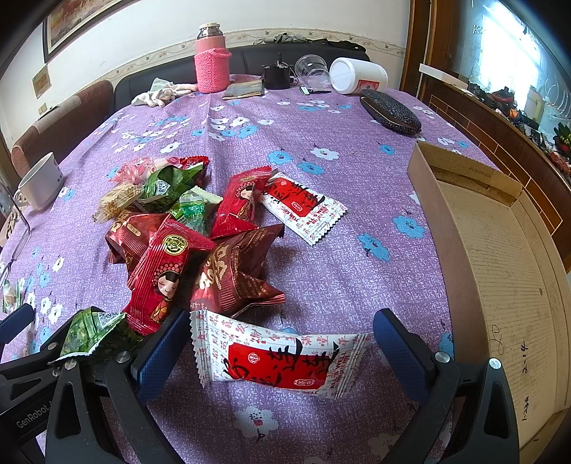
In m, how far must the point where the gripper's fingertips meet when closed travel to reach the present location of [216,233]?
0.06

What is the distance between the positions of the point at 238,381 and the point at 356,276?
0.295 feet

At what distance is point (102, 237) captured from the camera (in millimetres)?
150

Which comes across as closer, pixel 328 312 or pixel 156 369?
pixel 156 369

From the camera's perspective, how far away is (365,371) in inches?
3.71

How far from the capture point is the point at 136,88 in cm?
95.7

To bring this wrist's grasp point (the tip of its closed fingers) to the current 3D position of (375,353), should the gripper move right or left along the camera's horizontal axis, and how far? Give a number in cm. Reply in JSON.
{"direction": "right", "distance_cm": 4.9}

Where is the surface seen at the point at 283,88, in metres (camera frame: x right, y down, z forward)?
(0.003, -0.349, 0.393)

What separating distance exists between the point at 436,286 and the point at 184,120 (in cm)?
40.3

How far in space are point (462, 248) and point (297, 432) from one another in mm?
136

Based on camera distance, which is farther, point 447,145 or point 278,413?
point 447,145

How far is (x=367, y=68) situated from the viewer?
311 millimetres

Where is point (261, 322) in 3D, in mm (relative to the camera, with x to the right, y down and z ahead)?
(-11, 40, 112)

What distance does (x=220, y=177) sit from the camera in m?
0.18

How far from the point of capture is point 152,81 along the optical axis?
964 millimetres

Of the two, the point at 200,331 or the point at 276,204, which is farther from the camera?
the point at 276,204

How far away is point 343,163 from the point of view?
0.20 m

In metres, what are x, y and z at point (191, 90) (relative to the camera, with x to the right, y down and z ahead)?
(-0.224, -0.387, 0.407)

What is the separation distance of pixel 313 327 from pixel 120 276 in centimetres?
13.7

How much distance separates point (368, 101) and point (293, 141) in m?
0.20

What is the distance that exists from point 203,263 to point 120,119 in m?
0.56

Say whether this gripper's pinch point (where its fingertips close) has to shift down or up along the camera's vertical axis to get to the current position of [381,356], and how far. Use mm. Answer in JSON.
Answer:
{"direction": "down", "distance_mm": 23}

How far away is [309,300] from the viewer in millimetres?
119

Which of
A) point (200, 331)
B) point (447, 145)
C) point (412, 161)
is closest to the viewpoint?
point (200, 331)

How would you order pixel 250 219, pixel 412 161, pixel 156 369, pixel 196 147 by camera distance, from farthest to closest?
pixel 196 147
pixel 412 161
pixel 250 219
pixel 156 369

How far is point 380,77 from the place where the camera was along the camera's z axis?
326 millimetres

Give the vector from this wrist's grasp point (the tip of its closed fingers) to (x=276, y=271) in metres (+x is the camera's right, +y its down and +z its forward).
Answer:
(-0.004, -0.022, 0.001)
